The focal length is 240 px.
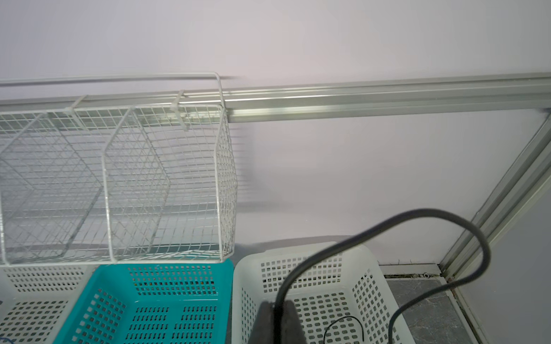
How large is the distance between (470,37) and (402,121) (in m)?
0.11

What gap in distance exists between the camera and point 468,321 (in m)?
0.47

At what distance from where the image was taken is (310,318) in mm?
455

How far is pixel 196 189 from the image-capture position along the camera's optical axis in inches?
16.33

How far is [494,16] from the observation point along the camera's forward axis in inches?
10.53

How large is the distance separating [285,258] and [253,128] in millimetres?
245

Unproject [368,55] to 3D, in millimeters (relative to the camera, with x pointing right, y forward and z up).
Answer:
(112, 289, 130)

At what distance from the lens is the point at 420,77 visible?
0.999 ft

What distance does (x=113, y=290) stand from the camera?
45.3 centimetres

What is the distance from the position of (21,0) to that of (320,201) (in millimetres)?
447

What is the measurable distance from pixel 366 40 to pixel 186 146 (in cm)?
27.4

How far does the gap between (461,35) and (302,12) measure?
0.608 ft

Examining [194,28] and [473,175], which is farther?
[473,175]

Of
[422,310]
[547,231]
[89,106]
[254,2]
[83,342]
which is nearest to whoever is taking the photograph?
[254,2]

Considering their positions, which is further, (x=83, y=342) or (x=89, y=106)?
(x=83, y=342)

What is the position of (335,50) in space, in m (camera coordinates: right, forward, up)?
(0.070, 0.285, 0.134)

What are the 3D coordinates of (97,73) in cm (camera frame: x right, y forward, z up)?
(-21.7, 29.3, 11.2)

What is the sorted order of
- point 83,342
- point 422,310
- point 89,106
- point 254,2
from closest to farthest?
point 254,2, point 89,106, point 83,342, point 422,310

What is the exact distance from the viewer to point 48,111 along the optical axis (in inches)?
11.11

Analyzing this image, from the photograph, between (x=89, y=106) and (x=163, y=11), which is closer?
(x=163, y=11)

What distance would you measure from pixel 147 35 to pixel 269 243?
391mm

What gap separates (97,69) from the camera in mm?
291

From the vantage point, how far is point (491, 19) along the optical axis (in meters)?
0.27
